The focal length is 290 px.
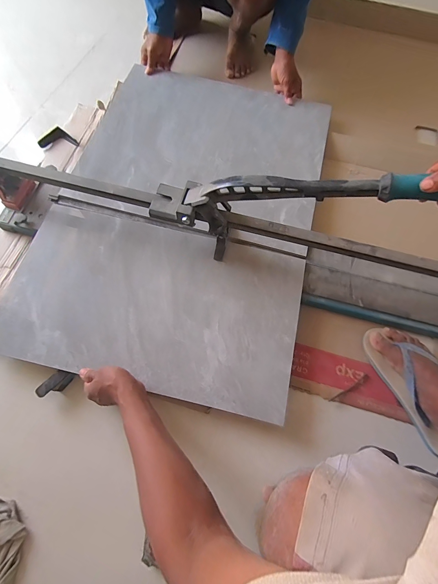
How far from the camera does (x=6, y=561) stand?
18.53 inches

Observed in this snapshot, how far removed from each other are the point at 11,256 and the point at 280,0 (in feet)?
2.984

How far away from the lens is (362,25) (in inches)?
41.53

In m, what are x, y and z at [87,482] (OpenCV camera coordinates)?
(-0.242, 0.352, 0.542)

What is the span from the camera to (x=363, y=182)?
425 millimetres

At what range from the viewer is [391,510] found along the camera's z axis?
0.570 ft

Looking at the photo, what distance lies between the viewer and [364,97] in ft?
3.710

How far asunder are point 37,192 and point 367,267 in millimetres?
790

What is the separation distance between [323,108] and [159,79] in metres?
0.482

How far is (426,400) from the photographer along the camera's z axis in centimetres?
54.7

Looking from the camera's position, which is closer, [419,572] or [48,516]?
[419,572]

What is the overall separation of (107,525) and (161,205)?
59.1cm

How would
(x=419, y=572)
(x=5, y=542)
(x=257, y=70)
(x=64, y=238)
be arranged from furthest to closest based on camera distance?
(x=257, y=70), (x=64, y=238), (x=5, y=542), (x=419, y=572)

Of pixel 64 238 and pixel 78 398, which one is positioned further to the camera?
pixel 64 238

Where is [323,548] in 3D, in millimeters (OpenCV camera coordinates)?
(60, 147, 169)

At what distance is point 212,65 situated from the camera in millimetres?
965

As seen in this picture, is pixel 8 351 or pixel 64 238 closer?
pixel 8 351

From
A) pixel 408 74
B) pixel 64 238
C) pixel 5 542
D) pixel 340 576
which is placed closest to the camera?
pixel 340 576

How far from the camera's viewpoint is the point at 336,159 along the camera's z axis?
81.5 cm

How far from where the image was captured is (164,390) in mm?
545

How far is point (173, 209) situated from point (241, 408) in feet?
1.297

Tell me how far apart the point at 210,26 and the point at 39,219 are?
97.2 cm

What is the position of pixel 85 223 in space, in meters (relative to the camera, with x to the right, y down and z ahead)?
(-0.310, -0.159, 0.683)
